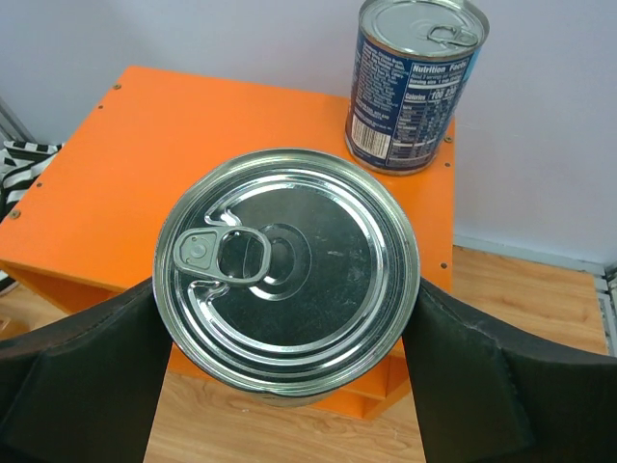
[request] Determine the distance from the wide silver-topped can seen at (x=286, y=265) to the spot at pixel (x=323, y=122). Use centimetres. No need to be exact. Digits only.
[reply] 26
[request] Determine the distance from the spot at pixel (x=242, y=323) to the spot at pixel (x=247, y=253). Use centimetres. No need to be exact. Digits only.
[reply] 2
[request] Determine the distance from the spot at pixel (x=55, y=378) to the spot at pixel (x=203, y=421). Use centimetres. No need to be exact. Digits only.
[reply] 52
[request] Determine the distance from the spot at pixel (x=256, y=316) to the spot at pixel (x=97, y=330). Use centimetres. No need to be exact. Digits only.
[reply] 4
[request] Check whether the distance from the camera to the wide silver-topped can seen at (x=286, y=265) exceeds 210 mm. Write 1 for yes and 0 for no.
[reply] 0
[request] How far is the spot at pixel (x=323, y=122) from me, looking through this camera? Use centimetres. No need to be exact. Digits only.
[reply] 36
